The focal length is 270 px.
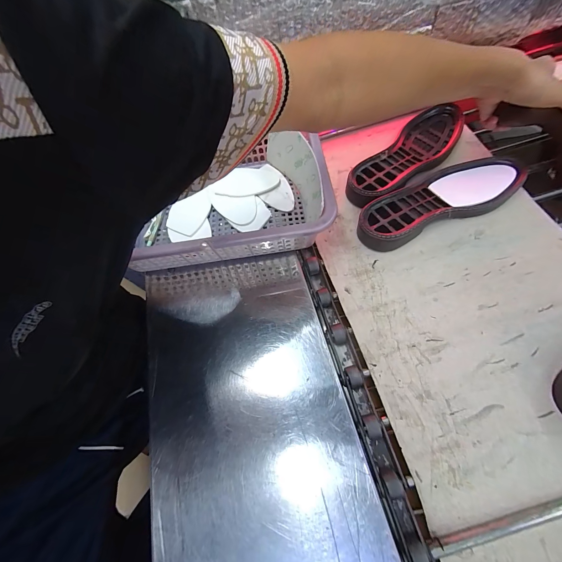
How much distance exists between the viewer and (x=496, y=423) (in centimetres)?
29.7

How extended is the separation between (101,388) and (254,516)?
10.81 inches

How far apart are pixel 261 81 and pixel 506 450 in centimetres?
42.2

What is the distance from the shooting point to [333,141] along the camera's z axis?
0.53m

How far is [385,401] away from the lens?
32.0 cm

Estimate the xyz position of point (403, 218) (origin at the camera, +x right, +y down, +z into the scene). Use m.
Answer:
(0.185, -0.095, 0.399)

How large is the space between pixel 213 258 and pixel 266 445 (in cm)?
24.4

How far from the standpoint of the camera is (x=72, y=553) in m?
0.36

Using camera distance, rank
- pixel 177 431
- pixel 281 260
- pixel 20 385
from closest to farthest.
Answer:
pixel 20 385
pixel 177 431
pixel 281 260

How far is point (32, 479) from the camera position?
34.3cm

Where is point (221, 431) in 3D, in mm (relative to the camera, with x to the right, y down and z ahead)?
(-68, 173, 304)

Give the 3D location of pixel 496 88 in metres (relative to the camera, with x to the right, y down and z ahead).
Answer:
(0.250, -0.224, 0.307)

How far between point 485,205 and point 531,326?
0.18 meters

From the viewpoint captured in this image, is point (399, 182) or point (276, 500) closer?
point (276, 500)

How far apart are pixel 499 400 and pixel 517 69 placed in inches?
14.25

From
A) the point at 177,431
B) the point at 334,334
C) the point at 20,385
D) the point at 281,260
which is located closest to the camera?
the point at 20,385

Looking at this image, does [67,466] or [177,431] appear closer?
[177,431]

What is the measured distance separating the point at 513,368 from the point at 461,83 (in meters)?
0.32

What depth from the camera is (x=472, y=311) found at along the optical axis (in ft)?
1.15

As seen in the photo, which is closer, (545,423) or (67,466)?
(545,423)

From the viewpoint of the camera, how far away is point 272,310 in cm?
36.1

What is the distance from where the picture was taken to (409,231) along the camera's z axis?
0.38 meters

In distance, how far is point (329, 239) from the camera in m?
0.43
